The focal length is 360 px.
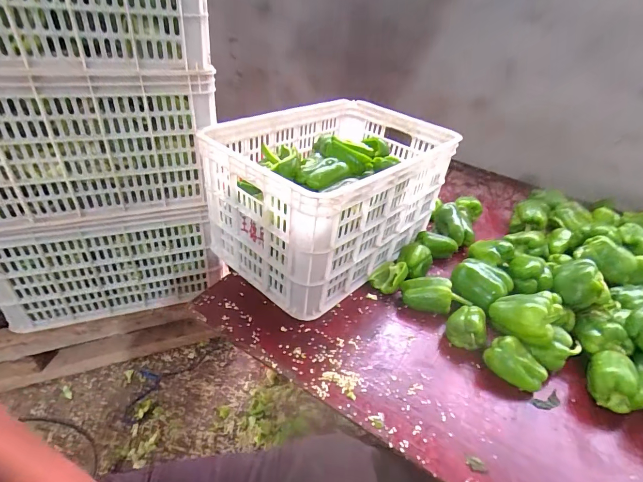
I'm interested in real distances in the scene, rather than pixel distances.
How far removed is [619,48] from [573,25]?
9.82 inches

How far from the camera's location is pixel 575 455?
22.26 inches

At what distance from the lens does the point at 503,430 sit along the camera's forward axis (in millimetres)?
585

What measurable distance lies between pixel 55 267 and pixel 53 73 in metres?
0.41

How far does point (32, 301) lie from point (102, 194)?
319mm

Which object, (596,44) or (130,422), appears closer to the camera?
(130,422)

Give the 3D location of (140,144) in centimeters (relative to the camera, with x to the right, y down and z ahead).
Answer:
(-36.1, -19.2, 71.8)

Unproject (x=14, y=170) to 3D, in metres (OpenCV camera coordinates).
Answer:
(-0.554, -0.127, 0.648)

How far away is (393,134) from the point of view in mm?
922

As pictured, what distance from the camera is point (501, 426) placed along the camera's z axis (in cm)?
59.0

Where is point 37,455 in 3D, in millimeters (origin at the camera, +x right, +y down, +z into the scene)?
(-254, 192, 322)

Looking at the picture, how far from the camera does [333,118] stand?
95.6 cm

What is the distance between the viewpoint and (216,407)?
35.87 inches

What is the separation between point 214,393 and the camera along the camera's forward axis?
940 millimetres

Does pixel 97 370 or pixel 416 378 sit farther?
pixel 97 370

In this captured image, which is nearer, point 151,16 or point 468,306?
point 151,16

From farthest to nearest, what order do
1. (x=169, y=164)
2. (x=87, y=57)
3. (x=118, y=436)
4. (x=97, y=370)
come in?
(x=97, y=370) > (x=118, y=436) > (x=169, y=164) > (x=87, y=57)

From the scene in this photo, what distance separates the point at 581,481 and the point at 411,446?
0.25 m

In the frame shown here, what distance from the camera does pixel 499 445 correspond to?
564mm

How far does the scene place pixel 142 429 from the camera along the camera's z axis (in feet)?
2.82

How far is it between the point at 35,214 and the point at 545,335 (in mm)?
981

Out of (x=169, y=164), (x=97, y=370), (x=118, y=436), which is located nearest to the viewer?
(x=169, y=164)

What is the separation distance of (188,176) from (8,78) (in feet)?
1.05
